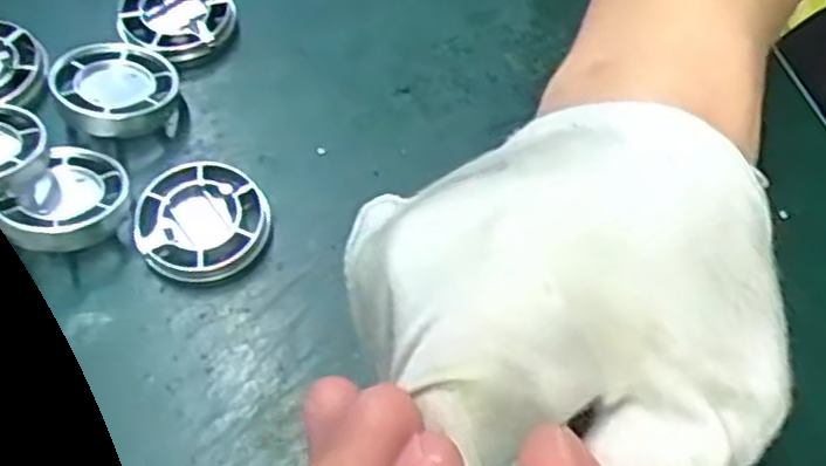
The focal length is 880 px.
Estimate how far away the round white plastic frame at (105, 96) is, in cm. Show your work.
Edges: (49, 89), (179, 89)
Actual size ≈ 4.1 cm
Size in pixels = 179 - 49 = 130 px
Distance from the camera = focal length · actual size / size in pixels = 880 · 4.1 / 130 = 27.8 cm
